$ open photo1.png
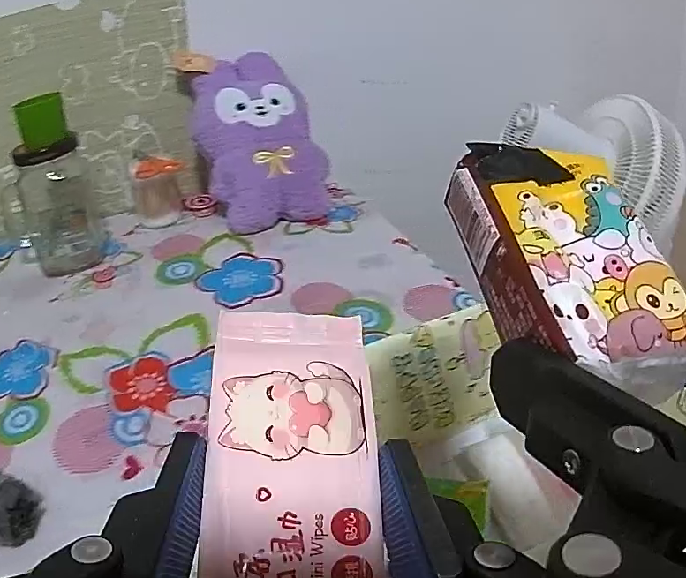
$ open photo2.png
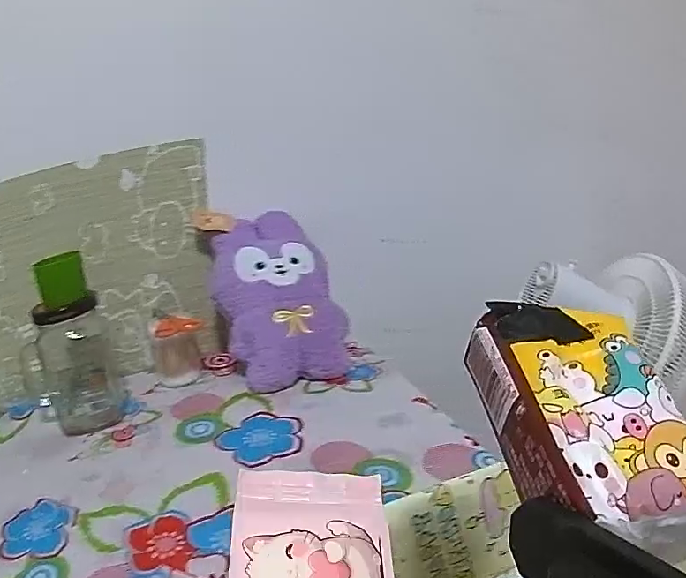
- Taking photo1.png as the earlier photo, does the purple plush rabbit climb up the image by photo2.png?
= no
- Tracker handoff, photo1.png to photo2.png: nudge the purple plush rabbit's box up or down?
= down
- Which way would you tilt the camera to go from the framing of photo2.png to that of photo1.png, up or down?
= down
